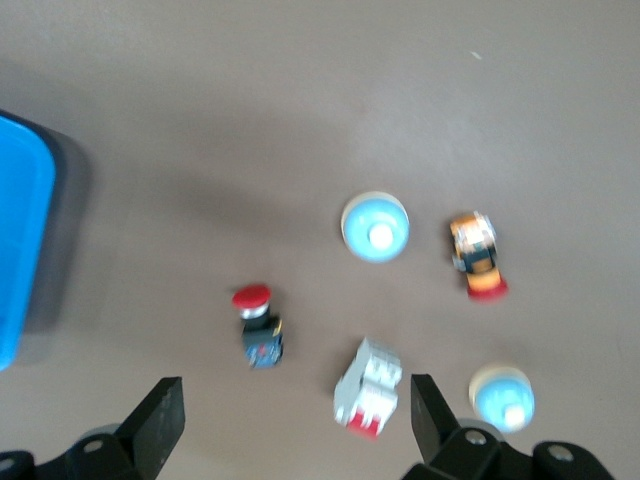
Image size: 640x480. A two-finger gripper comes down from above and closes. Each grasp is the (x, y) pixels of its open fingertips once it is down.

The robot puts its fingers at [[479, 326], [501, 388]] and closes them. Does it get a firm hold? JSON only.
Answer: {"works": false, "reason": "finger_hits_object"}

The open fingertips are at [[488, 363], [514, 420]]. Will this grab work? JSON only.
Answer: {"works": true}

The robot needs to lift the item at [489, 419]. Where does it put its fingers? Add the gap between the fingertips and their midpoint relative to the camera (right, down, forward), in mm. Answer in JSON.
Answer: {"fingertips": [[465, 411], [534, 374]], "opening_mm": 85, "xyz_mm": [193, 166, 420]}

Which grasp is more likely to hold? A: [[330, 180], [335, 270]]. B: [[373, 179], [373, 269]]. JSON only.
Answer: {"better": "B", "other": "slips"}

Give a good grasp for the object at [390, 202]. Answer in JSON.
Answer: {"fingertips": [[335, 243], [413, 205]]}

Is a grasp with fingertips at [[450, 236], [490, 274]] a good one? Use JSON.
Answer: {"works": false, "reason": "too_narrow"}

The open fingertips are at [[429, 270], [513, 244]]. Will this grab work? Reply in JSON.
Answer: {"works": true}

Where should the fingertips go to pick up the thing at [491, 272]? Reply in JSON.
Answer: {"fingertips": [[441, 265], [500, 246]]}

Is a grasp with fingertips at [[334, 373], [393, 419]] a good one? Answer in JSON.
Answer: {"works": true}

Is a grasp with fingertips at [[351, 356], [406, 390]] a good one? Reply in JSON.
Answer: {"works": true}

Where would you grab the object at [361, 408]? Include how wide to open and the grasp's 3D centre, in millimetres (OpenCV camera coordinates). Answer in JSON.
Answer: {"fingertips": [[333, 377], [403, 404]], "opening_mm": 77, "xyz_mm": [47, 150, 385]}

